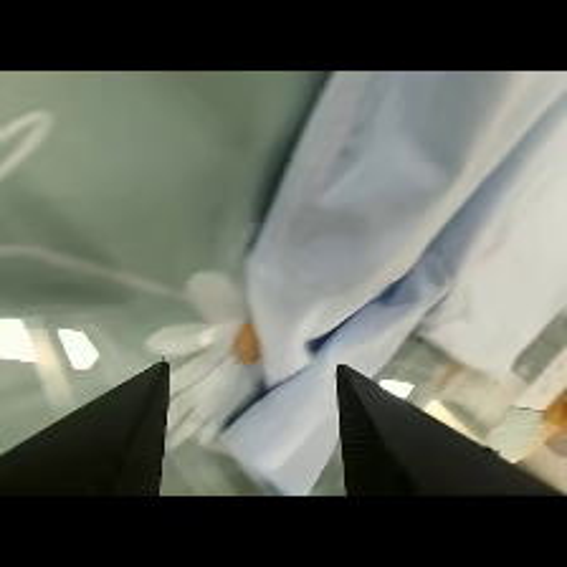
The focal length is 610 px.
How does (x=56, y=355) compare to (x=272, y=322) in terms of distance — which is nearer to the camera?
(x=56, y=355)

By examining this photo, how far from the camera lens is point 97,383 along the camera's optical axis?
185mm

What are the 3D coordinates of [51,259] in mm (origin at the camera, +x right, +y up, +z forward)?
(-51, 8, 145)

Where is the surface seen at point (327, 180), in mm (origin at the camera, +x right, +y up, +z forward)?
(21, 37, 199)

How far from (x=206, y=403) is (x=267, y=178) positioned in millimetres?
99

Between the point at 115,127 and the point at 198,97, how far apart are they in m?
0.023

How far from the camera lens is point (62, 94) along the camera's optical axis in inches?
4.81

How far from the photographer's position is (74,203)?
0.460 ft

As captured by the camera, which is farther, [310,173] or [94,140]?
[310,173]

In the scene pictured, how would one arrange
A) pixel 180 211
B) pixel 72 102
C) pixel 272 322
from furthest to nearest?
pixel 272 322
pixel 180 211
pixel 72 102

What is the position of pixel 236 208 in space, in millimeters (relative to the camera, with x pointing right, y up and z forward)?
(-8, 25, 179)

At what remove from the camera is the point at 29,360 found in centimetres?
16.0

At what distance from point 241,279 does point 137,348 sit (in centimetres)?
4.1

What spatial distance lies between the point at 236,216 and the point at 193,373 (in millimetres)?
65

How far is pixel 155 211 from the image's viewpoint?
0.520 ft

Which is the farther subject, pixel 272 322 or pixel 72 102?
pixel 272 322

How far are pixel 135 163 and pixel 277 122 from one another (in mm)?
45

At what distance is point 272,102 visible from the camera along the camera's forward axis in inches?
6.46

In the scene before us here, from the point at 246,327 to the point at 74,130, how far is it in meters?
0.111

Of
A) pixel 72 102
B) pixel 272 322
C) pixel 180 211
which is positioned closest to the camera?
pixel 72 102

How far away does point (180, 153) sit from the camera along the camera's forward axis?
0.152 m

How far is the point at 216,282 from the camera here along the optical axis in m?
0.194

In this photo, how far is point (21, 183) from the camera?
128mm
